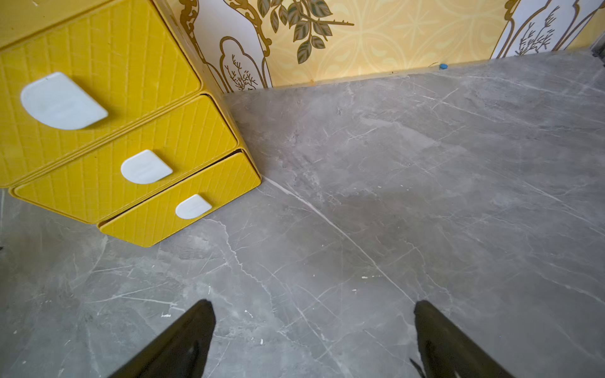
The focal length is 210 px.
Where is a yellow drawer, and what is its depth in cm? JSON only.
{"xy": [87, 191], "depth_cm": 20.9}
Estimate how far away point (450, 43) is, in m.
0.39
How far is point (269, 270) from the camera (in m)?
0.26
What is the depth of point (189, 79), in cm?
18.6
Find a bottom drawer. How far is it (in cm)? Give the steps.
Position in the image: (150, 222)
Edge pixels: (120, 238), (252, 165)
Apparent size = sqrt((252 - 120)^2 + (238 - 165)^2) = 151 px
Physical size ≈ 18.4 cm
Distance = focal length * physical size / apparent size = 210 * 18.4 / 151 = 25.6 cm
